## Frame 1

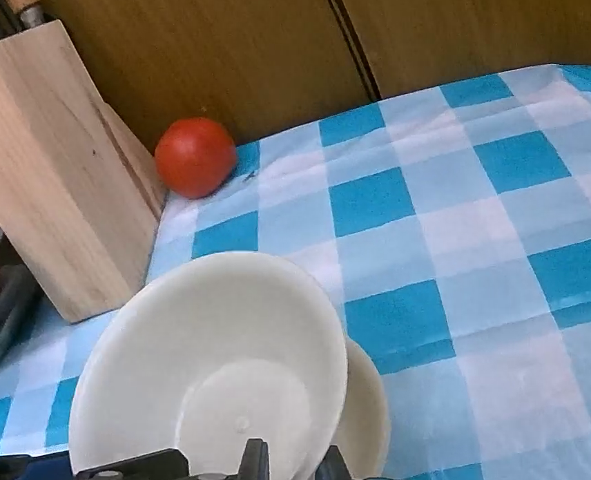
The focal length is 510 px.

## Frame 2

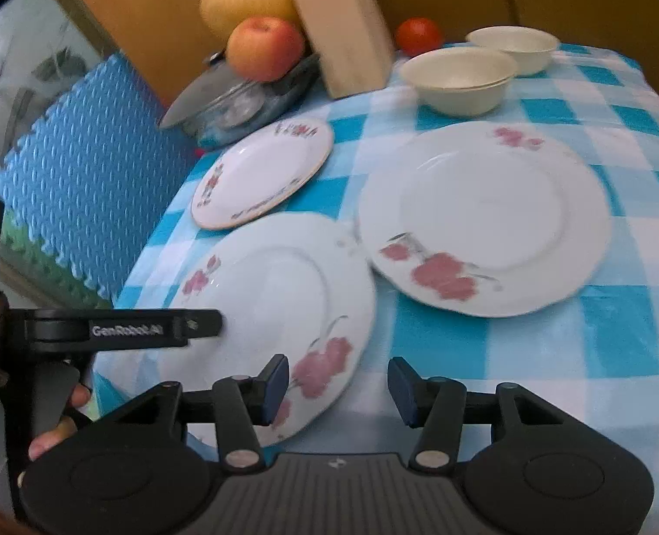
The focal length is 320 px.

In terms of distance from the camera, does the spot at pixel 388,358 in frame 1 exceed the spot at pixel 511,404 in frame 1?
yes
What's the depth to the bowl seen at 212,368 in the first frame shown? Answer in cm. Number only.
19.5
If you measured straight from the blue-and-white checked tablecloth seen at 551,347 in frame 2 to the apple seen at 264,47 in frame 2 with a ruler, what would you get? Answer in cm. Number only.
35.1
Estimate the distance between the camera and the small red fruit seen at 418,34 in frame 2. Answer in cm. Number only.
35.4
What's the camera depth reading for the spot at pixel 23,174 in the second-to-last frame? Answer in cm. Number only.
31.7
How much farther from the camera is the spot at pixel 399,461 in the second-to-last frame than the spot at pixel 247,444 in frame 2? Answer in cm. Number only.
16.1
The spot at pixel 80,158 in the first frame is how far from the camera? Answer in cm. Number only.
34.9
